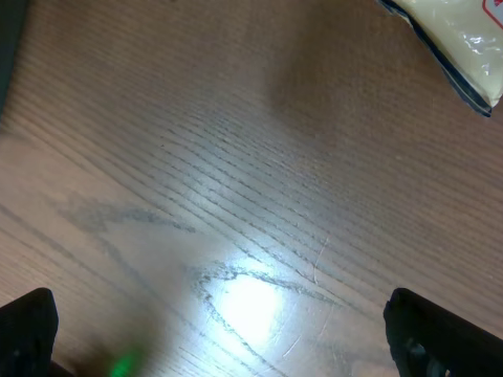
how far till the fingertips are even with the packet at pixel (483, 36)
2.9 in.
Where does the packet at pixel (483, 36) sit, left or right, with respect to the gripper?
Right.
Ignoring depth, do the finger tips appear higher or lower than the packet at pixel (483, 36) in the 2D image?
Lower.
